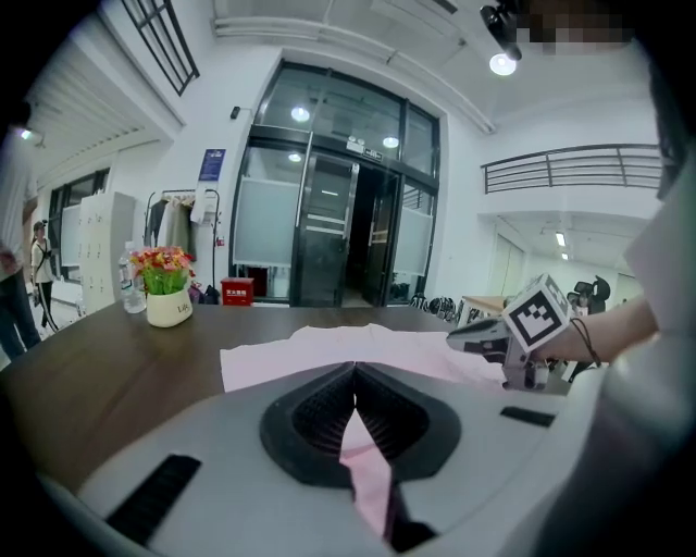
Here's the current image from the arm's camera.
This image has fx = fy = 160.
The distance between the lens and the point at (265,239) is 2.20 metres.
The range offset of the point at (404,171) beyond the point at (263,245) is 0.33 metres.
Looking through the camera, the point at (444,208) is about 2.79 metres away.
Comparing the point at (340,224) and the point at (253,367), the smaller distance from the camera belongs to the point at (253,367).
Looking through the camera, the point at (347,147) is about 2.16 metres away.
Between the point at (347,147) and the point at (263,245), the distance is 1.99 metres.
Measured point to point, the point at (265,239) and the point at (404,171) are 2.59 metres apart.
